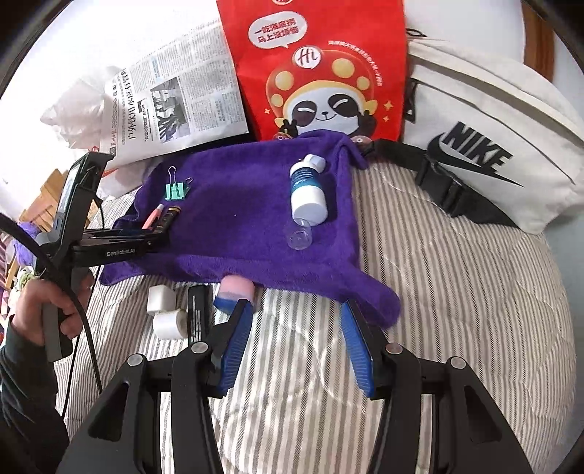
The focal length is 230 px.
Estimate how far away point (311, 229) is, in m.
0.238
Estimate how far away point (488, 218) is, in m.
0.203
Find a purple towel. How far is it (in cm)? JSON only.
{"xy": [236, 213], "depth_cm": 27.3}
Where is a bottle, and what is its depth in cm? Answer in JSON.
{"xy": [307, 199], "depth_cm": 21.7}
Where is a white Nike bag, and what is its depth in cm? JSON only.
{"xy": [467, 116], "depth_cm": 17.5}
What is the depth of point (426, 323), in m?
0.165
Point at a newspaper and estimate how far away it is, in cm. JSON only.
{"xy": [177, 99], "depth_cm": 25.7}
